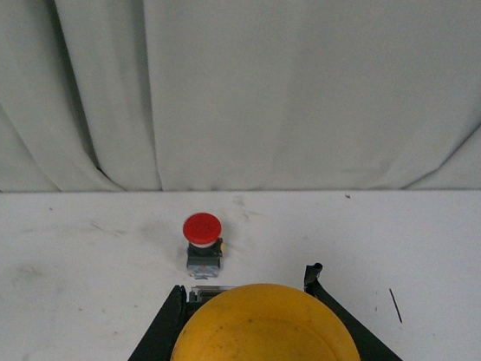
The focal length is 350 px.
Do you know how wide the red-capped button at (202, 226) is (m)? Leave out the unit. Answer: 0.04
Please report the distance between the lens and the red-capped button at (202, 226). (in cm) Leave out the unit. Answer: 35
